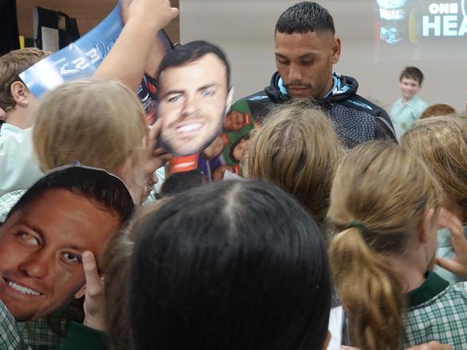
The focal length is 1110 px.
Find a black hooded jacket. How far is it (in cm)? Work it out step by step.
Pixel: (341, 110)
Edges: (245, 97), (392, 128)
Apparent size = √((392 - 245)² + (128 - 97)²) = 150 px
True size ≈ 42.2 cm
Distance from the camera = focal length · true size / apparent size = 1110 · 42.2 / 150 = 312.3 cm
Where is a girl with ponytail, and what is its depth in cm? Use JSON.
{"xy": [457, 177], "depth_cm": 245.9}
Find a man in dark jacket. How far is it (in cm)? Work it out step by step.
Pixel: (319, 77)
Edges: (279, 17), (367, 139)
Apparent size = √((367 - 279)² + (139 - 17)²) = 150 px
True size ≈ 43.3 cm
Distance from the camera = focal length · true size / apparent size = 1110 · 43.3 / 150 = 320.4 cm
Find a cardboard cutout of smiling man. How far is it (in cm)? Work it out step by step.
Pixel: (193, 97)
Edges: (184, 156), (201, 41)
Apparent size = √((201 - 184)² + (156 - 41)²) = 116 px
True size ≈ 25.3 cm
Distance from the camera = focal length · true size / apparent size = 1110 · 25.3 / 116 = 242.1 cm
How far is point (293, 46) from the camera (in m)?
3.217
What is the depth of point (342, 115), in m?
3.109
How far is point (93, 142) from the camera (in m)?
2.139
